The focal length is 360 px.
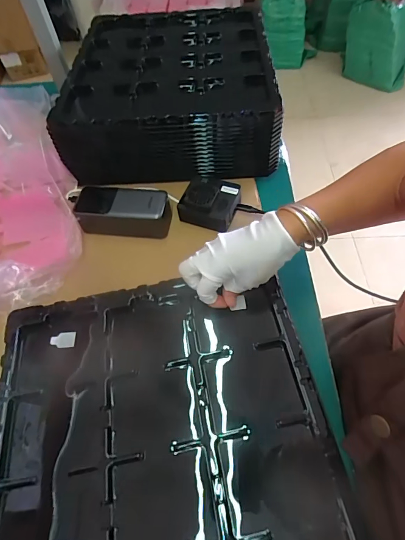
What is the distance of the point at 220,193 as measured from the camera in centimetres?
50.8

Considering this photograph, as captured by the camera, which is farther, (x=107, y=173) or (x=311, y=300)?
(x=107, y=173)

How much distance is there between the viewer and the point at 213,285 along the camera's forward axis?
1.345 feet

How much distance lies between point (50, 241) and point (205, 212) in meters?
0.235

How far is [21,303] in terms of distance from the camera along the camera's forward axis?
1.523 feet

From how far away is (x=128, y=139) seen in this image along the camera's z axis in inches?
19.97

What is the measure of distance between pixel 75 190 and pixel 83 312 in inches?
7.84

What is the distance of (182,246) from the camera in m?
0.502

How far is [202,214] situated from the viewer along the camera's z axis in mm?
497

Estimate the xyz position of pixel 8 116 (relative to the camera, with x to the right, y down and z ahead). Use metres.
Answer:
(-0.318, -0.255, 0.567)

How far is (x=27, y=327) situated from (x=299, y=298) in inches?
13.20

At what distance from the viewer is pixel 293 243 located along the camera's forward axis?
0.392 meters

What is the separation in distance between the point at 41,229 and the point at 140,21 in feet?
1.549

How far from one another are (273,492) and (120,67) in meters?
0.815

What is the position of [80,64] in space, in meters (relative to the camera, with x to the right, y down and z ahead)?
(-0.205, -0.348, 0.570)

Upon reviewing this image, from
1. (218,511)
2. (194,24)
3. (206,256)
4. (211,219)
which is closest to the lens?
(218,511)

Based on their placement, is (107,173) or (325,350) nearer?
(325,350)

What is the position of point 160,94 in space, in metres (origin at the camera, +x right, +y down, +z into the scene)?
(-0.068, -0.284, 0.546)

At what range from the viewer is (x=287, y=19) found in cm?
189.1

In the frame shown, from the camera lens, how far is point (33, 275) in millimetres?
468

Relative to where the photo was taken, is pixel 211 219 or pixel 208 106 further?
pixel 208 106

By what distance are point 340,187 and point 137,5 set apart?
1985mm

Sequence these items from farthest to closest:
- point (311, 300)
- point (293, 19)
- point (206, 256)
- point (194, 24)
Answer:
point (293, 19)
point (194, 24)
point (311, 300)
point (206, 256)
